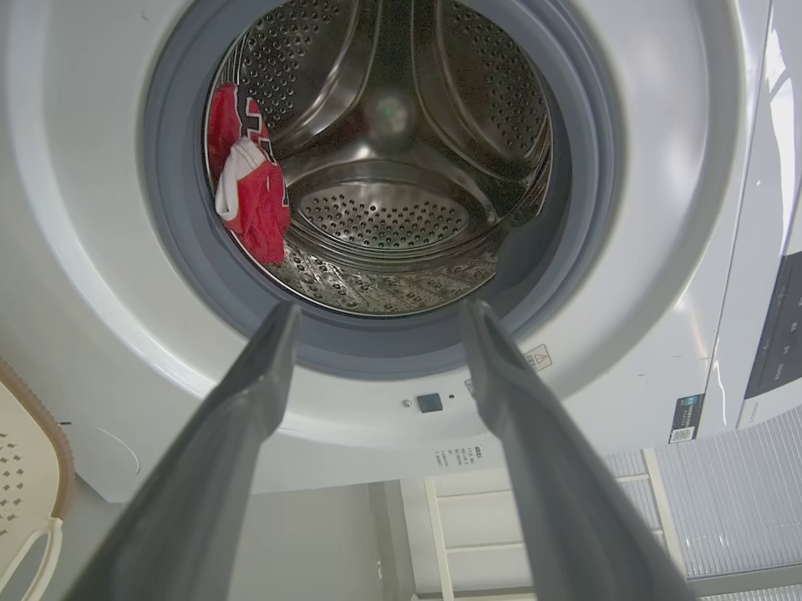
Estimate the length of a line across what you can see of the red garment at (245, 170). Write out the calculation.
Real size ≈ 18.5 cm
Opposite edges: (231, 84), (261, 262)
Apparent size = √((261 - 231)² + (262 - 84)²) = 181 px
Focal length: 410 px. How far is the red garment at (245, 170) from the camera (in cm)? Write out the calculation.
Distance from the camera = focal length × real size / apparent size = 410 × 18.5 / 181 = 41.9 cm
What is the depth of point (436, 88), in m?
0.610
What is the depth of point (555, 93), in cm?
26.3
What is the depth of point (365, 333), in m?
0.427
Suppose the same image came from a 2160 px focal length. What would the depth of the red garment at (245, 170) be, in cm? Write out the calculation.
Distance from the camera = focal length × real size / apparent size = 2160 × 18.5 / 181 = 220.8 cm
